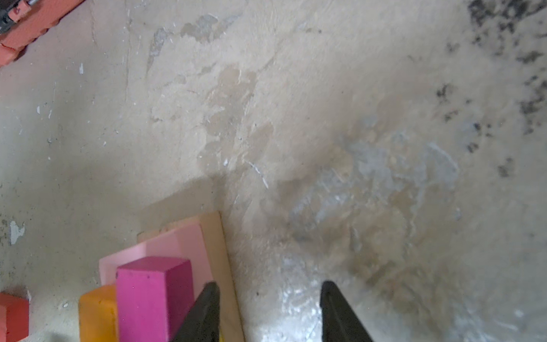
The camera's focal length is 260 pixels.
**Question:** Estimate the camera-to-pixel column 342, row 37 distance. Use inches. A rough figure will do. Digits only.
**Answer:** 4

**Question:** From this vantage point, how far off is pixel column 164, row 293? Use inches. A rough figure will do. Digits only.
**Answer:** 4

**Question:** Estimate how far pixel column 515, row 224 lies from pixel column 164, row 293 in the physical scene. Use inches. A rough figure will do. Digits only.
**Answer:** 5

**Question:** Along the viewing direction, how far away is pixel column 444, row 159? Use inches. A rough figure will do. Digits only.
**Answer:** 4

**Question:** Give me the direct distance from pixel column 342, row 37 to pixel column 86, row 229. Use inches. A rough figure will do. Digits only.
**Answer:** 8

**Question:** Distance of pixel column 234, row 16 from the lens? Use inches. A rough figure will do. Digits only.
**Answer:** 5

